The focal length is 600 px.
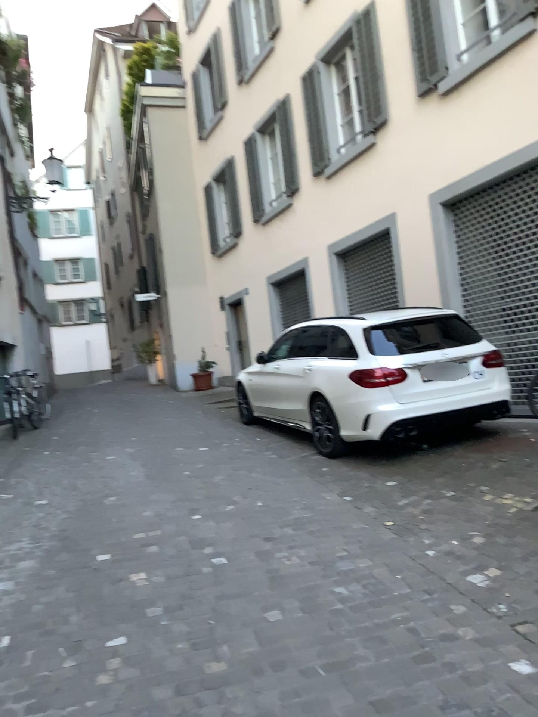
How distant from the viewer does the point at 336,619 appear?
278 cm

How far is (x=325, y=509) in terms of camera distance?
14.5 feet

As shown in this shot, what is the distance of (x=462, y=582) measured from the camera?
3066 millimetres

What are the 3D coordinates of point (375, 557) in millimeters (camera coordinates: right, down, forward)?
(627, 1204, 3480)

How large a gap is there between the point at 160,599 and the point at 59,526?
1658 millimetres

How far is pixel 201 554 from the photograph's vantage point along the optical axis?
12.2ft

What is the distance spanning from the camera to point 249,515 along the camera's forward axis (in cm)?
441

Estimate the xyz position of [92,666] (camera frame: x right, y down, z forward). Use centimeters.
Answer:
(-75, 135, 256)

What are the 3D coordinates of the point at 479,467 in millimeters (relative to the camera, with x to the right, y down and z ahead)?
(1688, 935, 4770)

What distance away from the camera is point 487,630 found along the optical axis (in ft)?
8.54

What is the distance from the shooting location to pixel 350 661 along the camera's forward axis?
2.44 m

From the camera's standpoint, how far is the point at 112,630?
285 centimetres

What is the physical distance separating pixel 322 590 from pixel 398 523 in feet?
3.54

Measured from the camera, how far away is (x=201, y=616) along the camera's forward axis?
2.92 m
